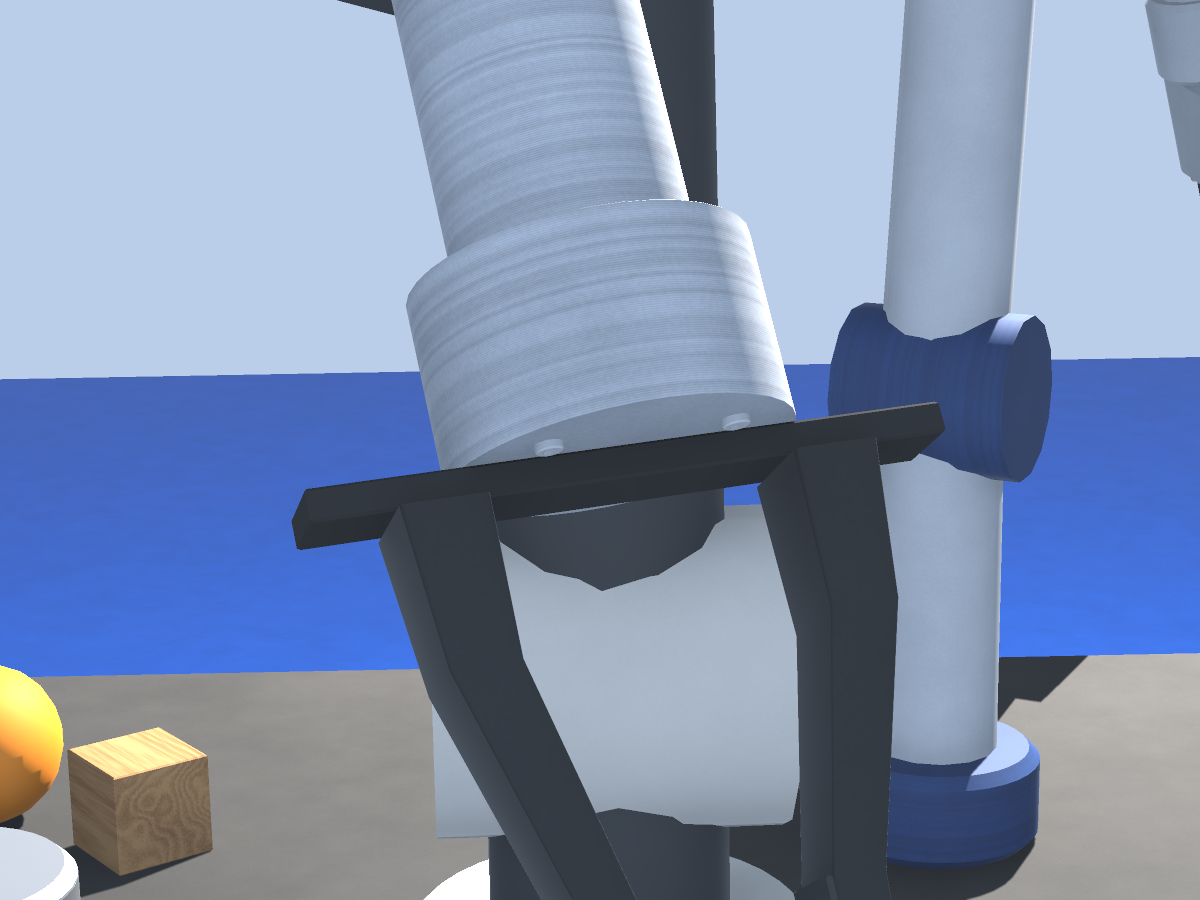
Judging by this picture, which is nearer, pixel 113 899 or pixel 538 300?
pixel 538 300

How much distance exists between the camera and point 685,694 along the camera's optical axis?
0.711m

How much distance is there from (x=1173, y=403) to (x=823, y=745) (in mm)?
4694

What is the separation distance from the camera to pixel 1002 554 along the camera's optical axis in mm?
3981

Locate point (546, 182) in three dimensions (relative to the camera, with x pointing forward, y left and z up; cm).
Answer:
(43.2, 0.9, 4.6)

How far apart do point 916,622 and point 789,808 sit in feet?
0.548

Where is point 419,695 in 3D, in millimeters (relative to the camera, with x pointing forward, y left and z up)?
(1081, 78, -106)

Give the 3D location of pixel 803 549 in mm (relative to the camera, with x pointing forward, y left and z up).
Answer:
(440, -36, -18)

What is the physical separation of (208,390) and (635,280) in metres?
4.890

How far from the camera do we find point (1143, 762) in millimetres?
991

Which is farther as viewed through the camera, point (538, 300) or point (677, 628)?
point (677, 628)

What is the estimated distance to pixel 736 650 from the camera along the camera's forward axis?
2.336 ft

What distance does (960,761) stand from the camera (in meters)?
0.898

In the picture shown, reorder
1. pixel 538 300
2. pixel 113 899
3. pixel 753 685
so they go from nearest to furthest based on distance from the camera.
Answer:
pixel 538 300 < pixel 753 685 < pixel 113 899

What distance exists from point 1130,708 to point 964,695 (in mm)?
186

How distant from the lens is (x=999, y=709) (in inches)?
41.46

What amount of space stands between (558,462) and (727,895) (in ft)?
1.204

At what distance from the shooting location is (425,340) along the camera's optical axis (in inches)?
17.14

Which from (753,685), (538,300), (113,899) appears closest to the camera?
(538,300)

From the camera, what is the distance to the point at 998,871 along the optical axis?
0.891 meters

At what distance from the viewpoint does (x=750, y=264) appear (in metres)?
0.438

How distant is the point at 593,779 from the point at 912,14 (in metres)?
0.307
